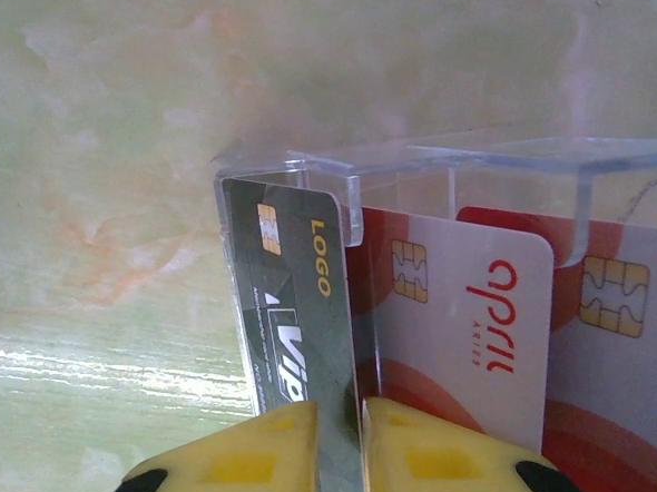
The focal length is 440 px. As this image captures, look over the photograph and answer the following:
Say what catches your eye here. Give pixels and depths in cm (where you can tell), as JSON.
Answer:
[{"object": "clear plastic rack", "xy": [463, 154]}, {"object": "dark card", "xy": [291, 305], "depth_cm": 9.9}]

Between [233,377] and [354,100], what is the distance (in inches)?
3.62

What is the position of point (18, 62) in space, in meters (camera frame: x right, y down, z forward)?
(-0.076, -0.045, 0.106)

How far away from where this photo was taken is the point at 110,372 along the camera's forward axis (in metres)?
0.132

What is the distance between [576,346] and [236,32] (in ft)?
0.338

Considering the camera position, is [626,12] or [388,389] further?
[626,12]

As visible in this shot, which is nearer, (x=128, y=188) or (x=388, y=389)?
(x=388, y=389)

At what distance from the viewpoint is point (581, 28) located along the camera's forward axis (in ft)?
0.393

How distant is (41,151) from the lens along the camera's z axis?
113 millimetres

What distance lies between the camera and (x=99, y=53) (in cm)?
10.8

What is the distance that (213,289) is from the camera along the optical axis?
5.07 inches

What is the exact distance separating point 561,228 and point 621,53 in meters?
0.093

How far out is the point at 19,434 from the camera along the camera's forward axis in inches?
5.30

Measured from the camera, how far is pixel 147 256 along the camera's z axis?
0.124 metres

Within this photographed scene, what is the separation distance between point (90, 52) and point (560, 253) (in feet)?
0.376

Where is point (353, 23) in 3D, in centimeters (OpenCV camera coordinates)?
(0.7, -5.8, 11.3)

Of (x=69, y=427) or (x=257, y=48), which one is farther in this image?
(x=69, y=427)

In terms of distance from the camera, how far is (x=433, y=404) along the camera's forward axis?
83mm
